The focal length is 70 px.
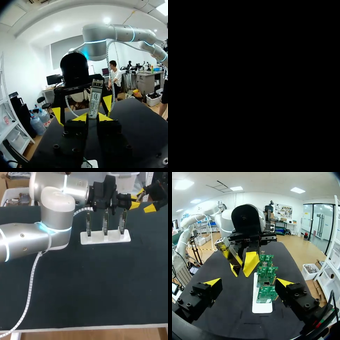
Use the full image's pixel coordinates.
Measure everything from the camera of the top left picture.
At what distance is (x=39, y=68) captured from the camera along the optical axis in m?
2.414

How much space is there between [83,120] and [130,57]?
321.6cm

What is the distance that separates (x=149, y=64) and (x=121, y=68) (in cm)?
133.2

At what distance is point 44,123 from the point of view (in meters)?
1.323

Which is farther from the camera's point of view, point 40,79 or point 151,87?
point 40,79

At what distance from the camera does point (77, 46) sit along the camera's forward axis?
262.5cm

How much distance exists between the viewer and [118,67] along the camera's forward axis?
2.678 meters

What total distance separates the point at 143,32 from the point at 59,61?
2965 mm

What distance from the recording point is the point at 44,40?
7.096 ft

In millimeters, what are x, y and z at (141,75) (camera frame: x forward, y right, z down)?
(1422, 1412, -218)

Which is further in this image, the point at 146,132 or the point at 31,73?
the point at 31,73

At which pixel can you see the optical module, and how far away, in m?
(94, 99), 0.099 m

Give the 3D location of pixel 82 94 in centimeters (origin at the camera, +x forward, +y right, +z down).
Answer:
(169.2, -3.0, 23.0)

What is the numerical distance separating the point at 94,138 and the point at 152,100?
1685 millimetres

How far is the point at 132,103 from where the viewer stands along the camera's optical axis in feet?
1.447

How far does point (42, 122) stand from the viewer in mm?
1266

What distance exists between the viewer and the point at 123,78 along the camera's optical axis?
2312 millimetres

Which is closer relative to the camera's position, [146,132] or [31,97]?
[146,132]
